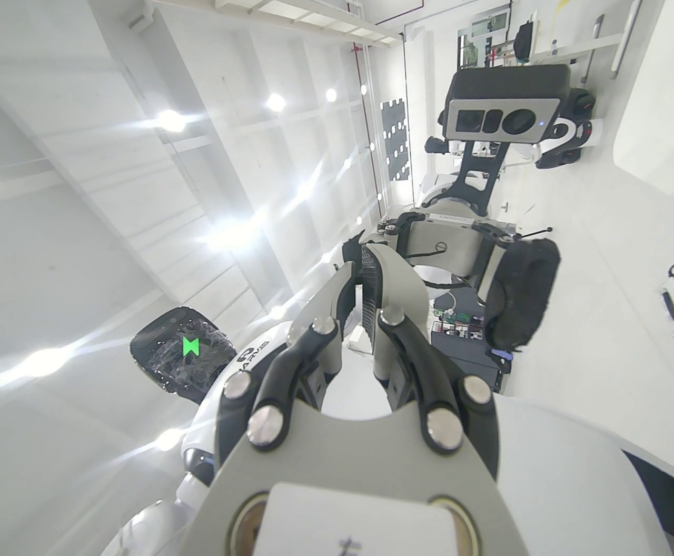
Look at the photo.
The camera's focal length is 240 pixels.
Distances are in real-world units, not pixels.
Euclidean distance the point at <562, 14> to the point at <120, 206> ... 235 inches
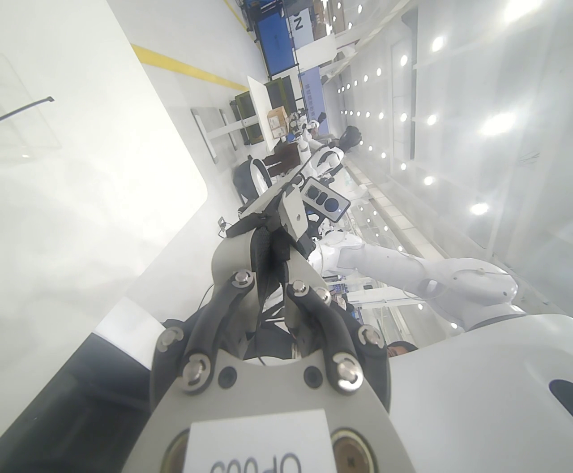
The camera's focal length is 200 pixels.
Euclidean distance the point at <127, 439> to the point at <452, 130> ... 223 inches
